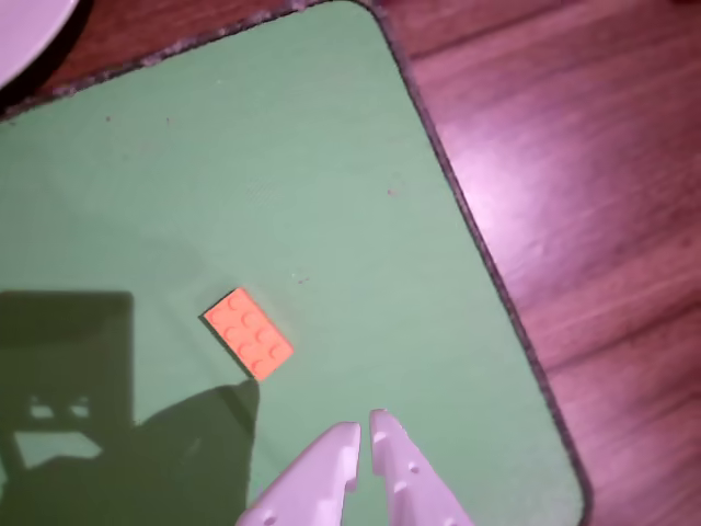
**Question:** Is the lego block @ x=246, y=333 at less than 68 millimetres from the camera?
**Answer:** no

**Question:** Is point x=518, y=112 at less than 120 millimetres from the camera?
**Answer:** no

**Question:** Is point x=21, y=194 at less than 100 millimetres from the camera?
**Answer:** no

